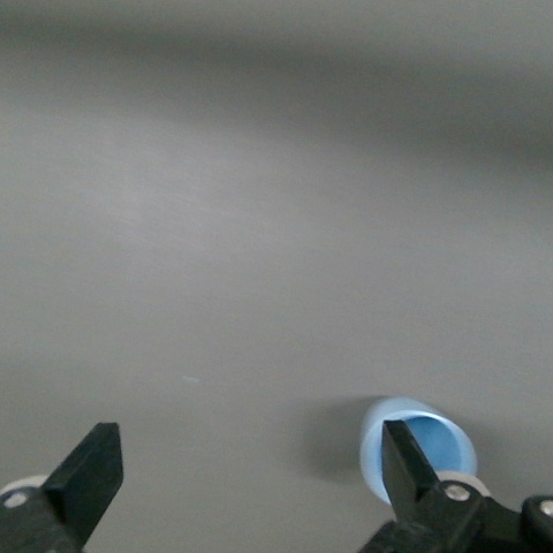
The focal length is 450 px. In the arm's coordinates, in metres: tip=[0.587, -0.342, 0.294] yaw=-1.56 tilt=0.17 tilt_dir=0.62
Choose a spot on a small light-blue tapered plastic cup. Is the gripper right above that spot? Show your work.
Small light-blue tapered plastic cup: at (447, 448)
Going straight down, the gripper lands at: (301, 356)
Gap right in the image ≈ 0.144 m
Gap up in the image ≈ -0.092 m
Image right, in the arm's axes = (cos(yaw), sin(yaw)) = (cos(-1.56), sin(-1.56)) = (0.011, -1.000)
Image up, in the arm's axes = (-sin(yaw), cos(yaw)) = (1.000, 0.011)
Move = gap right · image right + gap up · image up = 0.144 · (0.011, -1.000) + (-0.092) · (1.000, 0.011) = (-0.090, -0.145) m
New position = tip + move = (0.587, -0.342) + (-0.090, -0.145) = (0.497, -0.487) m
Distance to move = √((-0.090)² + (-0.145)²) = 0.171 m
Lined up (within 0.02 m)? 0.171 ≥ 0.02, so no
